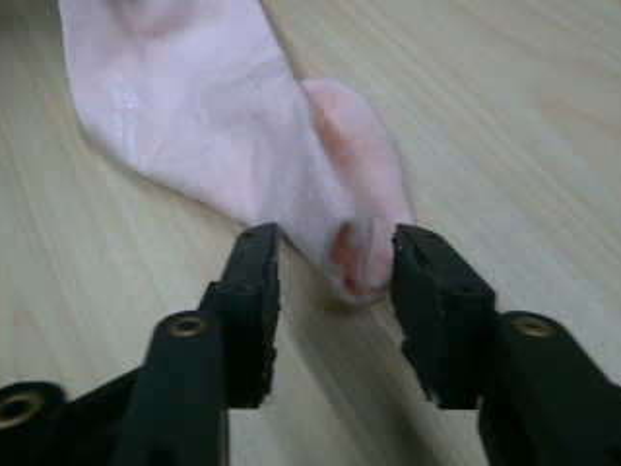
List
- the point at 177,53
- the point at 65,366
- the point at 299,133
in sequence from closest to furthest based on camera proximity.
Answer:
the point at 299,133, the point at 65,366, the point at 177,53

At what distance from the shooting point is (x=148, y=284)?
0.133 metres

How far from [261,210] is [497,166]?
0.077 meters

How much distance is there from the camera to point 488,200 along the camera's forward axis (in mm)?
128

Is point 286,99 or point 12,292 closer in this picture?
point 286,99

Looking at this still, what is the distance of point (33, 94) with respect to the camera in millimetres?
173

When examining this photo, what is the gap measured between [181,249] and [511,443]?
106 millimetres

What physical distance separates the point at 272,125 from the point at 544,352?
81 millimetres

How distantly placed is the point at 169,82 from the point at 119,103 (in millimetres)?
18

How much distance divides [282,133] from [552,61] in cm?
10.2

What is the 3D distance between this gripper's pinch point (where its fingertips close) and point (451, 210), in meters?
0.042

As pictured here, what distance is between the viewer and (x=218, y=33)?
15.1cm

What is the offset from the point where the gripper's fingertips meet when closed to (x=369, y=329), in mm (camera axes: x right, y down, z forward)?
(10, 20, 6)

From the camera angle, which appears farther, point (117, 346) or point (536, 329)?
point (117, 346)

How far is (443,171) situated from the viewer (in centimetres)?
13.4

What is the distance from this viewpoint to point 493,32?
15.2cm

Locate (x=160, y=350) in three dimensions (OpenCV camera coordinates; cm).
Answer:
(-2.2, 1.7, 6.1)

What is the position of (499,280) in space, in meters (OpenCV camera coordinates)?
(0.053, 0.013, 0.119)

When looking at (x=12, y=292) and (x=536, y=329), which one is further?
(x=12, y=292)

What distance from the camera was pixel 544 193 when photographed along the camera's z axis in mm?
126

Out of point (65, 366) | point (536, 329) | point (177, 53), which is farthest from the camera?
point (177, 53)

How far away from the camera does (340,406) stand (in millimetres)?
112

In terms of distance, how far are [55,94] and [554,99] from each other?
188 mm

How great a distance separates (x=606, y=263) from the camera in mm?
116

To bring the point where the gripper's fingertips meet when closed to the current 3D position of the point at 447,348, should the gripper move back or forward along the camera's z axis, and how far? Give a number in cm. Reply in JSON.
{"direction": "back", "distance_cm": 4.1}

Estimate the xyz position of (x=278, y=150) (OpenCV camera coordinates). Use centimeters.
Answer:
(-0.8, -2.1, 10.7)

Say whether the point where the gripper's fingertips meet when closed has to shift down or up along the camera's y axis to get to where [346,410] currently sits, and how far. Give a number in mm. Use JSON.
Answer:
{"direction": "down", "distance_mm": 40}
